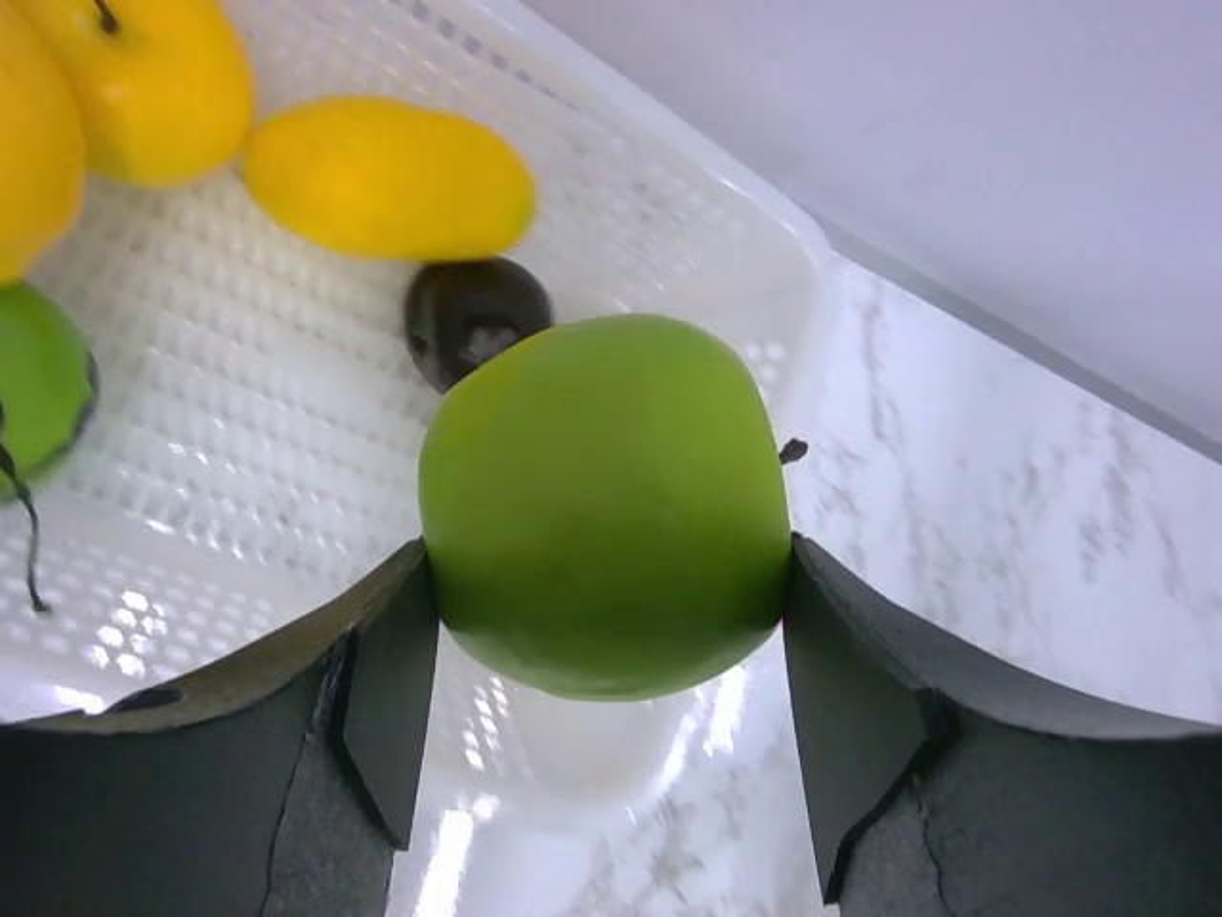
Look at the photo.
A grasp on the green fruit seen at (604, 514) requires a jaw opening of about 6.5 cm.
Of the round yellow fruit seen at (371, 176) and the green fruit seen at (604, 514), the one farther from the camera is the round yellow fruit.
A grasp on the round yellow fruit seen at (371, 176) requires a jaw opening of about 6.5 cm.
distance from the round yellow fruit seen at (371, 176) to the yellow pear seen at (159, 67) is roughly 7.2 cm
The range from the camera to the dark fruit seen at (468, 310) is 30.2 cm.
